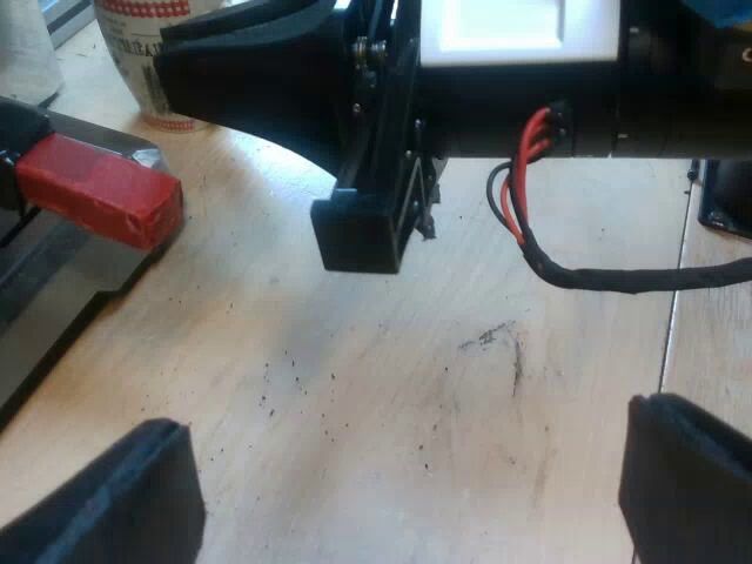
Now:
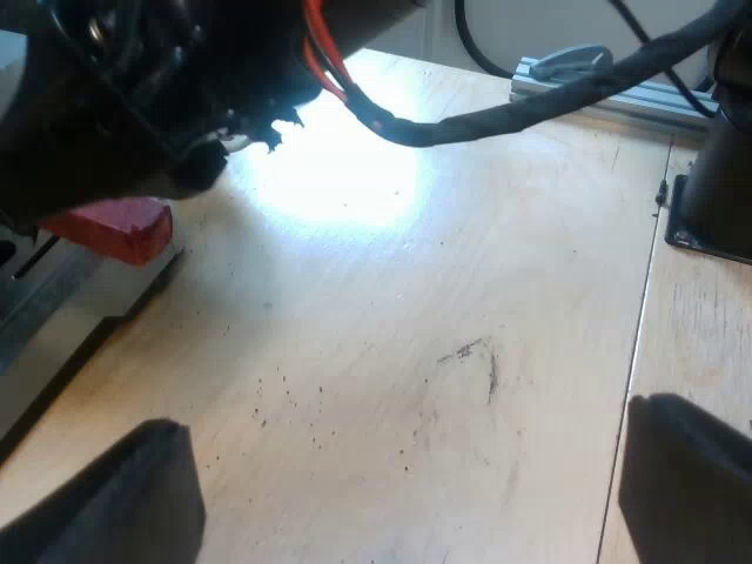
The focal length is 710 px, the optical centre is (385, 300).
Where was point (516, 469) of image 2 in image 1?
[544, 469]
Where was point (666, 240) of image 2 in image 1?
[700, 220]
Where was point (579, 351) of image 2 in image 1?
[610, 340]
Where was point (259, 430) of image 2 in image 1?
[266, 420]
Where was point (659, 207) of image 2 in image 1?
[691, 184]
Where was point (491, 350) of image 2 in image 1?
[516, 337]
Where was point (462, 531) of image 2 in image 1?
[487, 537]
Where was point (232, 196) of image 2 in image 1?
[233, 158]
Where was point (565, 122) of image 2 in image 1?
hidden
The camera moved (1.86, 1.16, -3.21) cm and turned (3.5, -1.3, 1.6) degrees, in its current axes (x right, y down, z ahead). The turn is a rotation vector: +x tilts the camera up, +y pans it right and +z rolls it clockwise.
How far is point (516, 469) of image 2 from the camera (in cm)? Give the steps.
Same point in image 1: (544, 469)
Lens distortion: small
Corrected for the turn = (544, 469) rotated by (-3.5, 1.3, -1.6) degrees = (569, 512)
Shift in x = 569 - 516 = 53 px
Pixels from centre = 569 - 385 = 184 px
Depth = (focal length * move right - pixels from centre * move ahead) / shift = (710 * 1.86 - 184 * (-3.21)) / 53 = (1320.6 - (-590.64)) / 53 = 1911.24 / 53 = 36.1 cm
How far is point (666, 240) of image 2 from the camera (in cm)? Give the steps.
Same point in image 1: (700, 220)
Lens distortion: small
Corrected for the turn = (700, 220) rotated by (-3.5, 1.3, -1.6) degrees = (716, 254)
Shift in x = 716 - 666 = 50 px
Pixels from centre = 716 - 385 = 331 px
Depth = (focal length * move right - pixels from centre * move ahead) / shift = (710 * 1.86 - 331 * (-3.21)) / 50 = (1320.6 - (-1062.51)) / 50 = 2383.11 / 50 = 47.7 cm
